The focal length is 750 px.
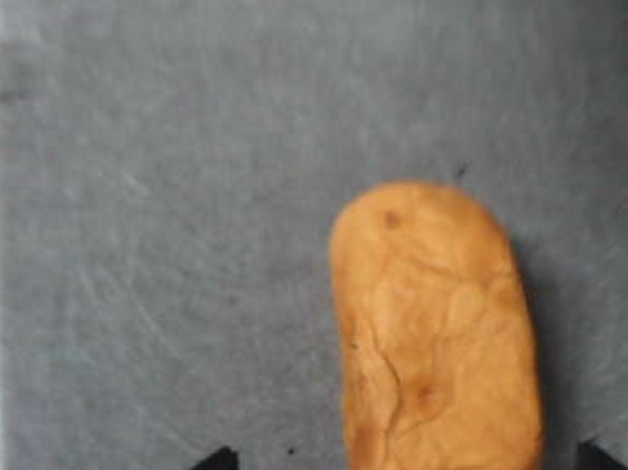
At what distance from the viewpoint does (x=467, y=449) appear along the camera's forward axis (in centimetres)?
16.4

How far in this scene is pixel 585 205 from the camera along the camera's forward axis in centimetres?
22.9

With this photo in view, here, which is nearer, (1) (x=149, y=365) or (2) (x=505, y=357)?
(2) (x=505, y=357)

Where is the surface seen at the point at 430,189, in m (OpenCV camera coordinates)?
(0.031, -0.012, 0.197)

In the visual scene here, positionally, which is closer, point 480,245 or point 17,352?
point 480,245

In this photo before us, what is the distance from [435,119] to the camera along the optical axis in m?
0.244

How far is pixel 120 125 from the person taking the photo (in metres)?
0.251

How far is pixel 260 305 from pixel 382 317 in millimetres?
59

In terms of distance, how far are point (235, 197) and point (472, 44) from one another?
94 millimetres

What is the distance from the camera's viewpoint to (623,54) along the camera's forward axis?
0.246 meters

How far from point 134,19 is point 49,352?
0.113 meters

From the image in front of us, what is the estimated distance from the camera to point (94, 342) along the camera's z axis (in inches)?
8.94

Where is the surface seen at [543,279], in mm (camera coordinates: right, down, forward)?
(70, 13, 222)

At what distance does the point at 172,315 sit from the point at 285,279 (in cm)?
3.5

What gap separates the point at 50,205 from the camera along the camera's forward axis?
243 millimetres

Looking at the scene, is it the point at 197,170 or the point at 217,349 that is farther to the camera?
the point at 197,170

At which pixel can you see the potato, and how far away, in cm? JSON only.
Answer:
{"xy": [437, 365], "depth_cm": 17.0}

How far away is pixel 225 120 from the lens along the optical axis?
0.816 ft
